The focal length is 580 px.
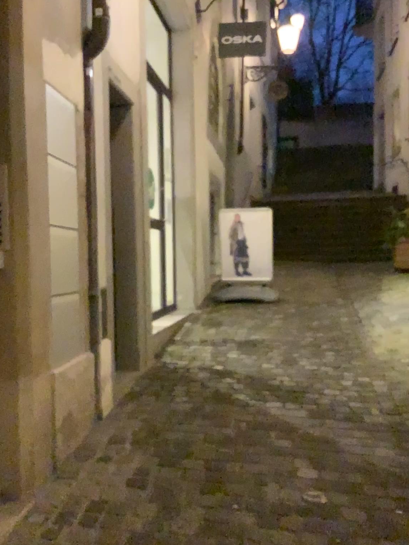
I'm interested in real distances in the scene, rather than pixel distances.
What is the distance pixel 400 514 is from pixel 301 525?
420 millimetres

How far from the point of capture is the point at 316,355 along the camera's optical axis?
453 cm

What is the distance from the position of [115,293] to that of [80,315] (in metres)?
1.01

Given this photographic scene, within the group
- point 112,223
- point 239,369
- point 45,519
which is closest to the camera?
point 45,519

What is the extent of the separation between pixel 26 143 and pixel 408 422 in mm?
2422

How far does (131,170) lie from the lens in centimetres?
425

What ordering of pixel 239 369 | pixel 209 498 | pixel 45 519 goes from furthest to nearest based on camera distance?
pixel 239 369
pixel 209 498
pixel 45 519

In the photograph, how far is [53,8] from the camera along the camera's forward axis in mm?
2699

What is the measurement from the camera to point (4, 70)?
7.63ft

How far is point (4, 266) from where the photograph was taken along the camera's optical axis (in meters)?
2.34

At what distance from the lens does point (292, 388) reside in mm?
3774

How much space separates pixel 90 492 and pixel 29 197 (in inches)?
48.9

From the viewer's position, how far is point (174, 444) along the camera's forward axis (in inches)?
114

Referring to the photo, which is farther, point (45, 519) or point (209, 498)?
point (209, 498)

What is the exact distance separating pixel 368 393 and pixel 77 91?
2489mm

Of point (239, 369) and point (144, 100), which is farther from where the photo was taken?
point (144, 100)

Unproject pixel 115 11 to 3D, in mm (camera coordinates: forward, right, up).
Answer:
(3429, -527, 1545)

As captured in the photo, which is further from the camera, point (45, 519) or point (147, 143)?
point (147, 143)

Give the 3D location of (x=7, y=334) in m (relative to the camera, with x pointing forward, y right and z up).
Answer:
(2.33, -0.78, -0.25)

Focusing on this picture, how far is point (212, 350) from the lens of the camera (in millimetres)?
4694

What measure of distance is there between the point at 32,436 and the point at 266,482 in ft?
3.31

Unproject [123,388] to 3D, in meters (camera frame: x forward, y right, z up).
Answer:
(3.74, -0.52, -0.74)

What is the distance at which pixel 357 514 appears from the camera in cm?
226
